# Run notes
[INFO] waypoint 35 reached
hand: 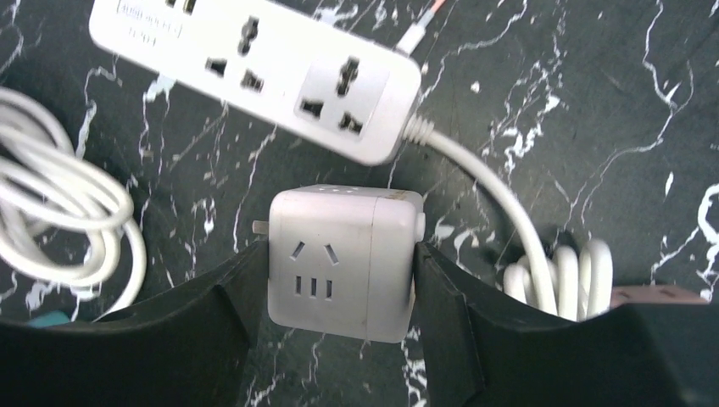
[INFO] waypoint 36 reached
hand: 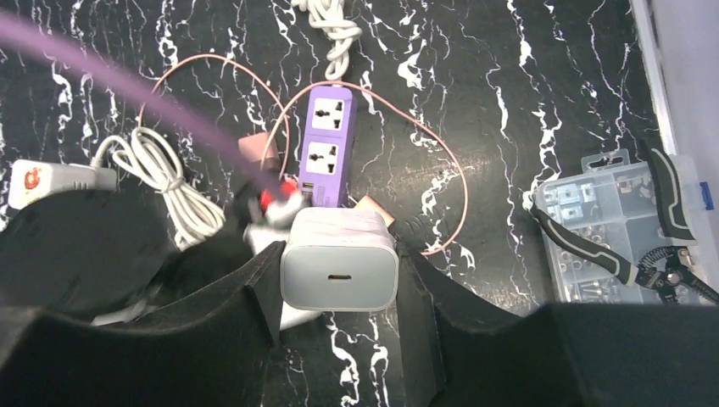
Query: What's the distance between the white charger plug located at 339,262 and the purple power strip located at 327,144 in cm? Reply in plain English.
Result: ~29.3 centimeters
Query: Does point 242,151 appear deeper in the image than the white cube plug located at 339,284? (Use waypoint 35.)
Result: Yes
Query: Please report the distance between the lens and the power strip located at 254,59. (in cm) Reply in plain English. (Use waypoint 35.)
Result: Somewhere near 16.5 centimeters.
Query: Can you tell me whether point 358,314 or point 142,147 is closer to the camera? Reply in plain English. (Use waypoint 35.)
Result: Point 358,314, it seems.
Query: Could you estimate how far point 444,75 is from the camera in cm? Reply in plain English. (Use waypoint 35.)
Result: It's about 18.3 centimeters away.
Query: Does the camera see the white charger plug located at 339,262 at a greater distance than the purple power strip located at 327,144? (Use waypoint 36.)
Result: No
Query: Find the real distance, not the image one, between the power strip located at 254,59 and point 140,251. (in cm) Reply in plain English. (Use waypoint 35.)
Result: I get 13.0 centimeters.
